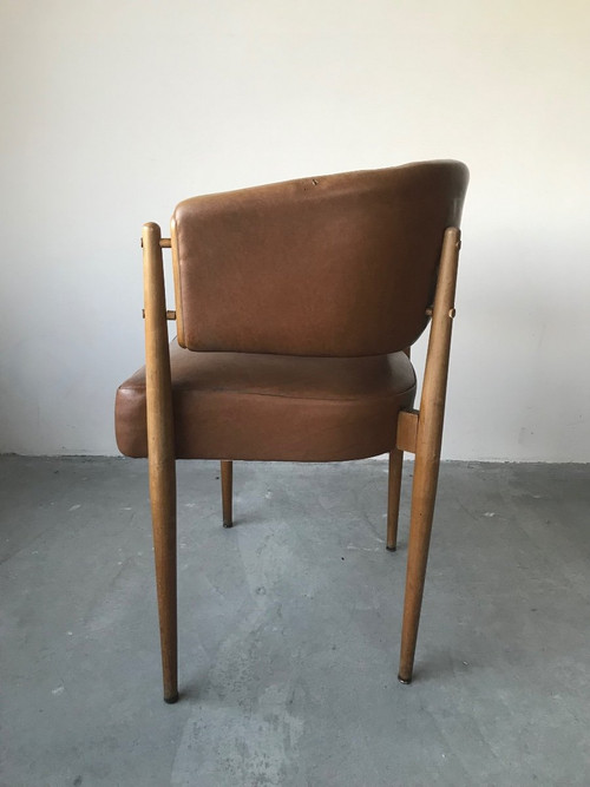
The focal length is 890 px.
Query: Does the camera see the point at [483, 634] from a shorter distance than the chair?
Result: no
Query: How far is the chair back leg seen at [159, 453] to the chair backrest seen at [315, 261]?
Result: roughly 0.35 m
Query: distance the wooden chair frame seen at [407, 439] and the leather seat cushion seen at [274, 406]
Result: roughly 0.21 m
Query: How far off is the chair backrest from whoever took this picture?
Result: roughly 1.17 m
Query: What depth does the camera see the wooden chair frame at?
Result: roughly 1.30 m
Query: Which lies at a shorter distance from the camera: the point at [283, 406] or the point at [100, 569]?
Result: the point at [283, 406]
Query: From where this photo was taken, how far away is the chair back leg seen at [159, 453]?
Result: roughly 1.24 m
